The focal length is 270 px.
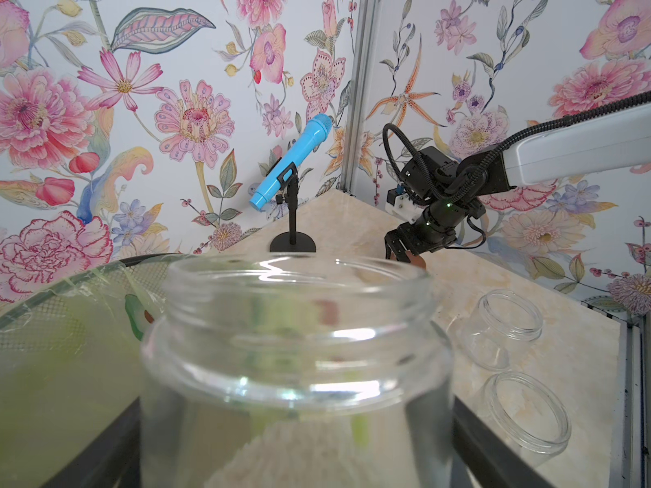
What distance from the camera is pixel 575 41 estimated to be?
0.52 metres

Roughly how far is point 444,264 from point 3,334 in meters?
0.71

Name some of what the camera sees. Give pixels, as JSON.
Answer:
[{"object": "jar", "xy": [297, 337]}]

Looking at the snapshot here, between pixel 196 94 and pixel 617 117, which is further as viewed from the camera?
pixel 196 94

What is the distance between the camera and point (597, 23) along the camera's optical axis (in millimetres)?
494

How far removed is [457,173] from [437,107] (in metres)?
0.35

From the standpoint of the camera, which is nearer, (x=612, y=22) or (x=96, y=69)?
(x=96, y=69)

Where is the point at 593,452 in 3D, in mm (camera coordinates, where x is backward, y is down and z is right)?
(-417, 264, 360)

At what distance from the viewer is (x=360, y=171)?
0.91m

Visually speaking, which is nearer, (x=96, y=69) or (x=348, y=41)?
(x=96, y=69)

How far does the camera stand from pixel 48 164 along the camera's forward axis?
33.2cm

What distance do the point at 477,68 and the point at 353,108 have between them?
12.12 inches

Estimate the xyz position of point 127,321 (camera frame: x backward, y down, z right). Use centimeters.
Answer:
(-22.8, 6.5, -17.7)

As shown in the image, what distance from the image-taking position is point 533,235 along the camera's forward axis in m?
0.69

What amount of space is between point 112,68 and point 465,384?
2.257 ft

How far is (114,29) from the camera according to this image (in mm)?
333

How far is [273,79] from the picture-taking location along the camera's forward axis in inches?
22.19

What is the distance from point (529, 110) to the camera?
0.59m
